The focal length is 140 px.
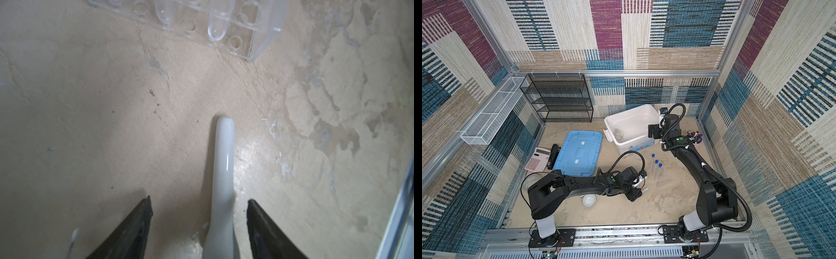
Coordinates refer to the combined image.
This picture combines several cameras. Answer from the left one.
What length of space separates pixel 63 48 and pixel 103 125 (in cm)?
6.1

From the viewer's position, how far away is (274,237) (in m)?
0.063

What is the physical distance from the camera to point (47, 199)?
96mm

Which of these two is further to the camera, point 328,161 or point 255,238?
point 328,161

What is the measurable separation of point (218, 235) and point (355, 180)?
0.426 ft

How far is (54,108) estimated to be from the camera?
0.101m

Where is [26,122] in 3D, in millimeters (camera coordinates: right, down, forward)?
(-117, -1, 98)

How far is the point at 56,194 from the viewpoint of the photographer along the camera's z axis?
0.097 metres

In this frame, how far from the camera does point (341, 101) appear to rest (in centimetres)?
13.1

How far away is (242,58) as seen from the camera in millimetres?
122

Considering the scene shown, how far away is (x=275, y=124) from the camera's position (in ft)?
0.396

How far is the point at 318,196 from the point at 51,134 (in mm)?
208

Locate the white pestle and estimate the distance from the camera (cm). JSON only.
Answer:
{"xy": [223, 175], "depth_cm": 9.9}

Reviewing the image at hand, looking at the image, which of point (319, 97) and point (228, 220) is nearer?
point (228, 220)

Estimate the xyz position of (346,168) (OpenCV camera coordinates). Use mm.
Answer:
(129, 35, 126)

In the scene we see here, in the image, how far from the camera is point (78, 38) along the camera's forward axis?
10.7 cm

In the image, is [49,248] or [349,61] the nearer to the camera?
[49,248]

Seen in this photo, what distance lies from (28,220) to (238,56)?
0.182 m
